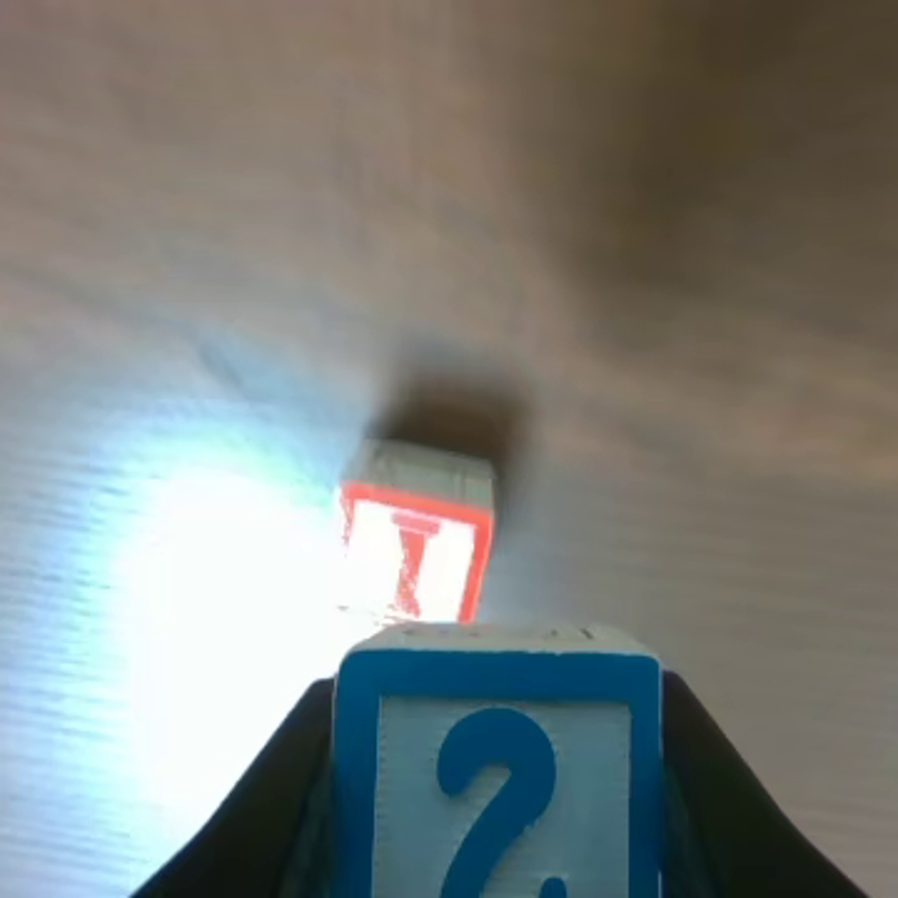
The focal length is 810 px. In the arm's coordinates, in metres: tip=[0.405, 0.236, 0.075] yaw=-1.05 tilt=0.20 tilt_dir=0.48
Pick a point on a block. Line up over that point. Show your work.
Block: pixel (497, 722)
Going straight down, the gripper lands at: (479, 742)
Gap right in the picture ≈ 0.002 m
Gap up in the picture ≈ 0.013 m
Picture right, in the arm's axes = (cos(yaw), sin(yaw)) = (cos(-1.05), sin(-1.05)) = (0.498, -0.867)
Picture up, in the arm's axes = (-sin(yaw), cos(yaw)) = (0.867, 0.498)
Move = gap right × picture right + gap up × picture up = 0.002 × (0.498, -0.867) + 0.013 × (0.867, 0.498) = (0.012, 0.005) m
Goal = tip + move = (0.405, 0.236) + (0.012, 0.005) = (0.417, 0.241) m
Length of the move = √(0.012² + 0.005²) = 0.013 m
Lined up before the move (within 0.02 m)? 0.013 < 0.02, so yes
